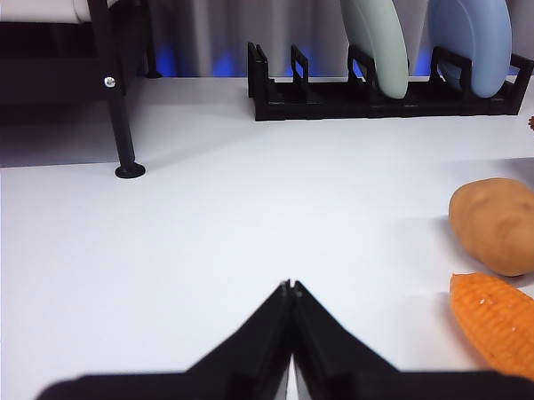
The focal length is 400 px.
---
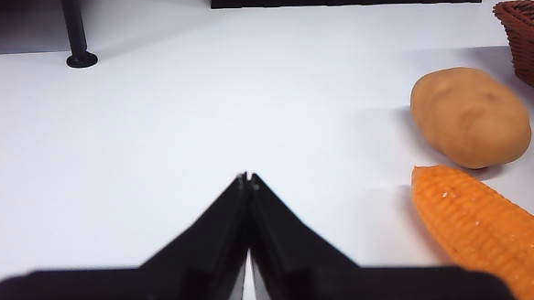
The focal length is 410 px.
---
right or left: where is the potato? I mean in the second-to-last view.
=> Right.
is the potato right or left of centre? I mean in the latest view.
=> Right.
